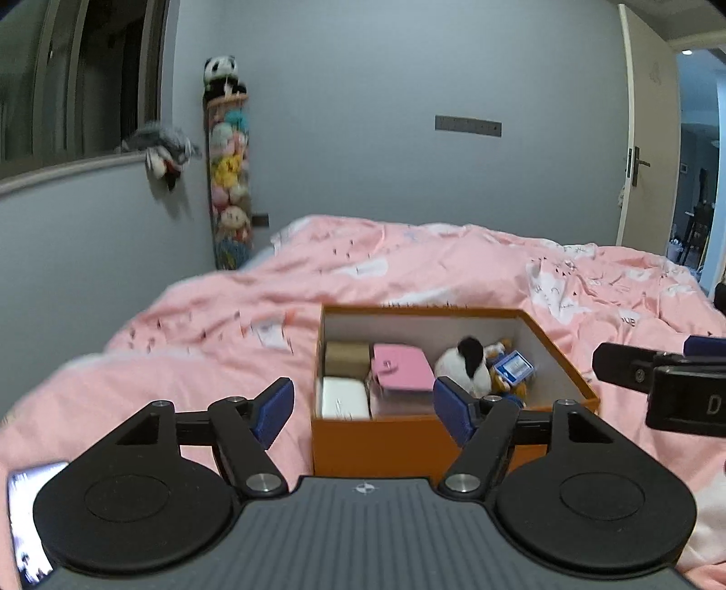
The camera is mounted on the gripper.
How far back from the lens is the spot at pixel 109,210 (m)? approx. 1.090 m
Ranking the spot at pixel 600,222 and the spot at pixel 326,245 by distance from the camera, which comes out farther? the spot at pixel 600,222
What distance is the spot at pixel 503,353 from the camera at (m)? approx. 0.461 m
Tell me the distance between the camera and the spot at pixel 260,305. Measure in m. approx. 0.546 m
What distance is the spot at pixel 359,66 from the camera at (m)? approx. 1.686 m
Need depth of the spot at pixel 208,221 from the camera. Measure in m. approx. 1.932 m
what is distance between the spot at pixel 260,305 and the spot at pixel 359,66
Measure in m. approx. 1.840 m
